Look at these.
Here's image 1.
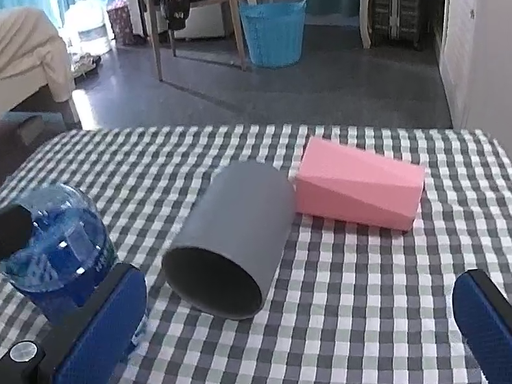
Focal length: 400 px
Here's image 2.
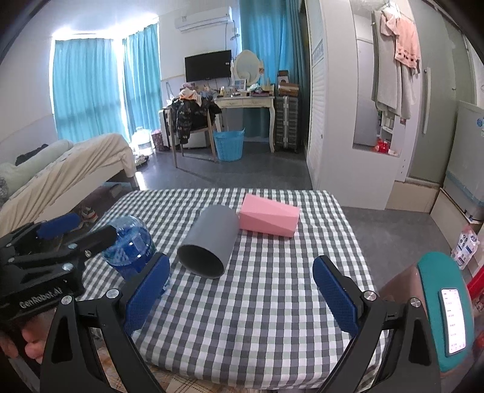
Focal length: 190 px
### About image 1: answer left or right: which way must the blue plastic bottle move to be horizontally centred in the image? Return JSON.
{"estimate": "right"}

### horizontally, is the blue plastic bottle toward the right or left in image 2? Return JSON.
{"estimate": "left"}

